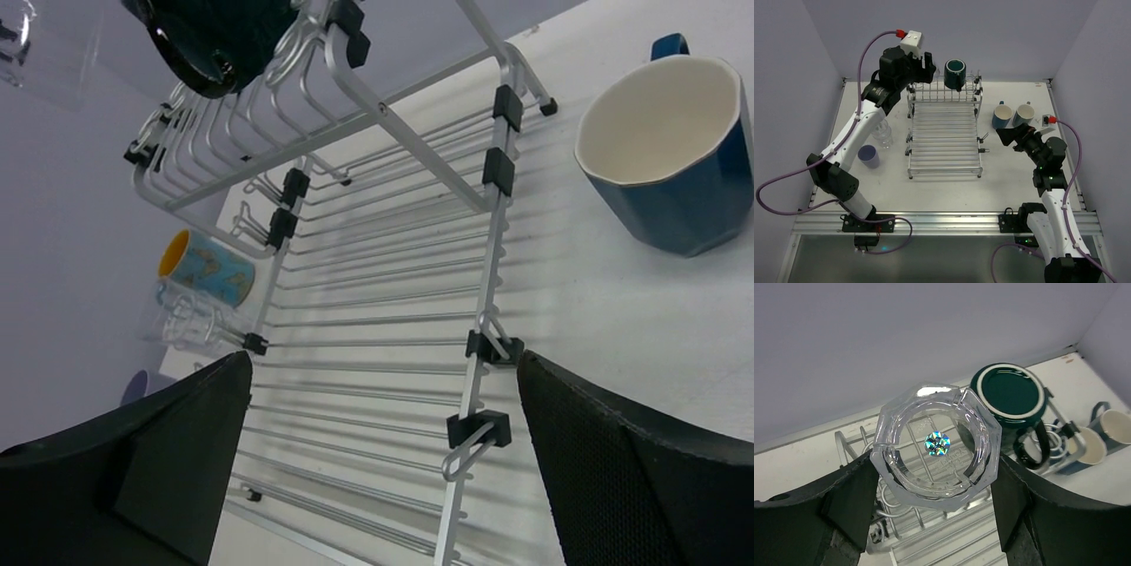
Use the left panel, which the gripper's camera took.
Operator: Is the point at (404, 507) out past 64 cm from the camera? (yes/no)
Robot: No
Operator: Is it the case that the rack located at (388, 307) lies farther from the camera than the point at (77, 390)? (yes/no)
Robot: No
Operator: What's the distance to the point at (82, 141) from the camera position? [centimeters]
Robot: 78.2 cm.
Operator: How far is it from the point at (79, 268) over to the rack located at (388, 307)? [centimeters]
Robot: Approximately 59.1 cm.
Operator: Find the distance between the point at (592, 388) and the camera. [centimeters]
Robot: Estimated at 10.5 cm.
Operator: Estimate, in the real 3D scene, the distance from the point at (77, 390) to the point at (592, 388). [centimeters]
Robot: roughly 87.3 cm
